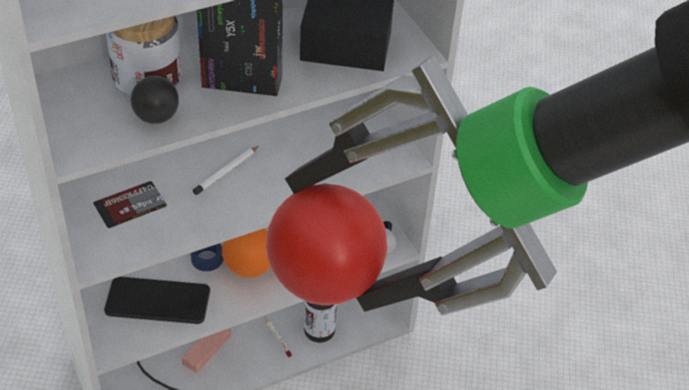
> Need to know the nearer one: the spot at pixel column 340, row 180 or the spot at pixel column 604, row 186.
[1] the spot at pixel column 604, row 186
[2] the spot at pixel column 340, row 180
2
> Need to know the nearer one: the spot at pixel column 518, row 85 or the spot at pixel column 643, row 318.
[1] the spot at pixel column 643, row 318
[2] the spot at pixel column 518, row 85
1
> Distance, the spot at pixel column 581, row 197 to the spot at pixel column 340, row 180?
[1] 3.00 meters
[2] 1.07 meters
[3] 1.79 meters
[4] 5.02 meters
2
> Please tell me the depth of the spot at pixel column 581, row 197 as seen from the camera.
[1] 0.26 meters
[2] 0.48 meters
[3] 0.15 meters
2
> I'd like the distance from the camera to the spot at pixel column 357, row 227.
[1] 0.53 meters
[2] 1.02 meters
1
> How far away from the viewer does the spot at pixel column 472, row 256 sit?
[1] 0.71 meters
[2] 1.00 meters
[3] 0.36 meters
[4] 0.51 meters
4
